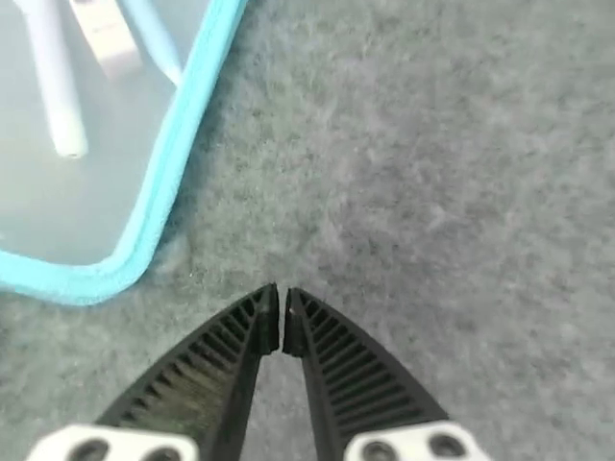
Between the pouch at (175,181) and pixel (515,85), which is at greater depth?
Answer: pixel (515,85)
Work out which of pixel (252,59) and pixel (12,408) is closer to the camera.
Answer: pixel (12,408)
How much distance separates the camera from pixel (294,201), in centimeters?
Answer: 19.1
